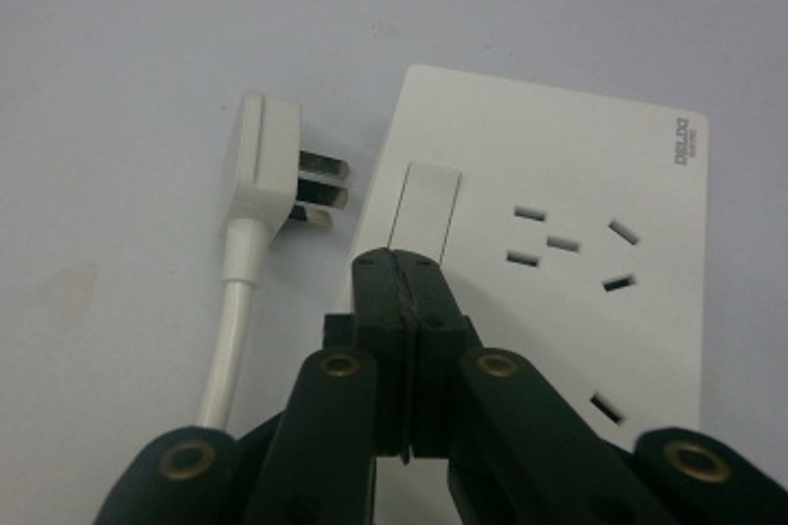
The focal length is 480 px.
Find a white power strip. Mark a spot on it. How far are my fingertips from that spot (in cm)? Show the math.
Where the fingertips would meet: pixel (387, 289), depth ~ 11.2 cm
White power strip: pixel (539, 187), depth ~ 12.5 cm
Ahead = object depth - fingertip depth = 12.5 - 11.2 = 1.3 cm
Right of the fingertips ~ 4.1 cm
Down from the fingertips ~ -2.6 cm
Total distance = sqrt(ahead**2 + right**2 + down**2) = sqrt(1.3**2 + 4.1**2 + (-2.6)**2) = 5.0 cm
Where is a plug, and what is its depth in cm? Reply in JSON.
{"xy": [270, 197], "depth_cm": 12.1}
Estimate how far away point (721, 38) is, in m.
0.17
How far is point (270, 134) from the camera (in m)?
0.13
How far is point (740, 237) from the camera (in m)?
0.14
